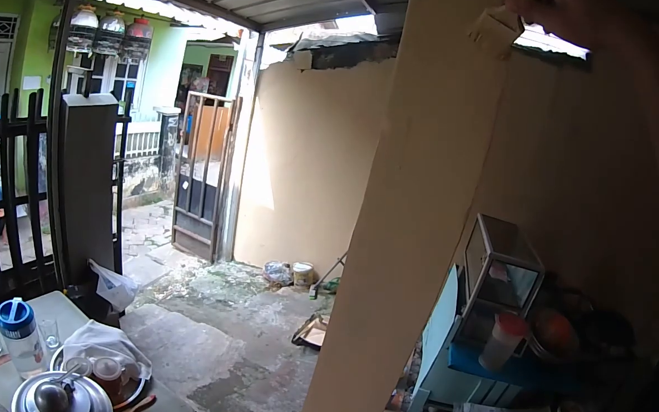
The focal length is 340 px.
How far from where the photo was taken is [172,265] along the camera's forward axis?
391.5cm

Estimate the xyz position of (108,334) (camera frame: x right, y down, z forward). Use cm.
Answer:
(-72.0, 43.5, 89.6)

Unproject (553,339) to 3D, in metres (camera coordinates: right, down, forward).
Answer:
(1.135, 0.705, 1.377)

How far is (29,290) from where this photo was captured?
135.1cm

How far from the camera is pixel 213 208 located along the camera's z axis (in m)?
3.85

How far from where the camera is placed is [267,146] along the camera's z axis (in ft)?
10.77

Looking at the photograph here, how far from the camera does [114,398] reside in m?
0.74

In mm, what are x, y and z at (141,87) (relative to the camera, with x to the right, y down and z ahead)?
(-3578, -2187, 5491)

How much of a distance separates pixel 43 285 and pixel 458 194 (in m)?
2.20

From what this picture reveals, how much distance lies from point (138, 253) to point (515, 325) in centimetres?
436.6

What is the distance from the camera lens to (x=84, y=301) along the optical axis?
1615mm

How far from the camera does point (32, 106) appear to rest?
1.14 m

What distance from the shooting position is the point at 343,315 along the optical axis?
1.578 ft

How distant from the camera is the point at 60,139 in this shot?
1341mm
